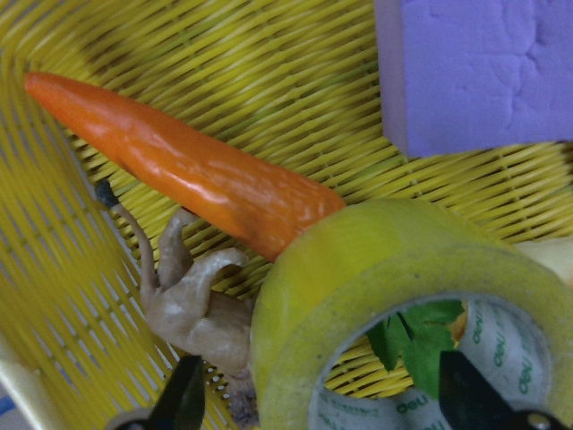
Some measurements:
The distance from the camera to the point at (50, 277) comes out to 6.8 inches.
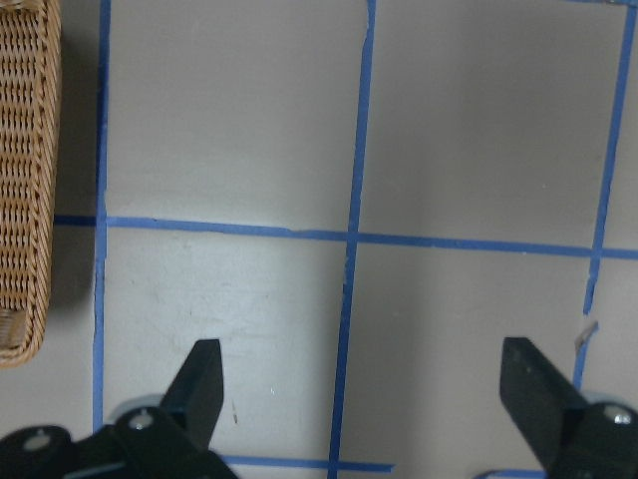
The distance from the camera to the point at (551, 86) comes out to 17.6 inches.
